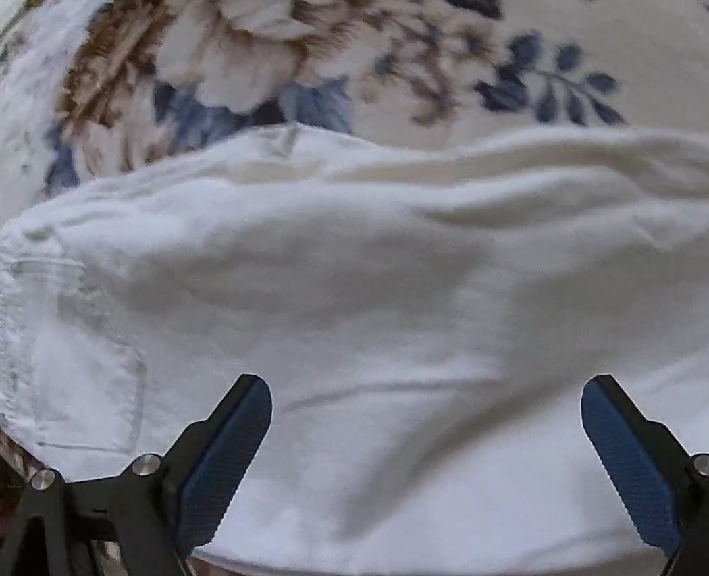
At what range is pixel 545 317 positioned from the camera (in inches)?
6.72

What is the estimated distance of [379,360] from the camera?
7.48 inches

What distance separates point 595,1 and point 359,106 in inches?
5.94

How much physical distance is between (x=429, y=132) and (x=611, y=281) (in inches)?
4.43

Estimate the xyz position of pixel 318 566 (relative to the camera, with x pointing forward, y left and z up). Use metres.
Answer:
(0.191, 0.026, -0.152)

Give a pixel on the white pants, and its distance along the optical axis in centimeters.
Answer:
(421,315), 18.6 centimeters

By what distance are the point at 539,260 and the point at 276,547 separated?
0.21 metres

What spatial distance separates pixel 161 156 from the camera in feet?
0.79

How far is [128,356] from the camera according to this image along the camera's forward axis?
23.8 centimetres

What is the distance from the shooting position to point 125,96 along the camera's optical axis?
261mm

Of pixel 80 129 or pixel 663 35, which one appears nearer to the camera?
pixel 663 35

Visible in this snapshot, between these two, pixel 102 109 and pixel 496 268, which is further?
pixel 102 109

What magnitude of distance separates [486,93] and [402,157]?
54mm

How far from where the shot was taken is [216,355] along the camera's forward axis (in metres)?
0.22

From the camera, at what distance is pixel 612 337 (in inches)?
6.48

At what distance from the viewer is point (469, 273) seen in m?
0.18

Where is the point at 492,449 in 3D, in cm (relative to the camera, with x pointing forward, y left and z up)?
(17.6, -6.2, -7.6)

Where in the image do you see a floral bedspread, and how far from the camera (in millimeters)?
(394, 4), 198 millimeters
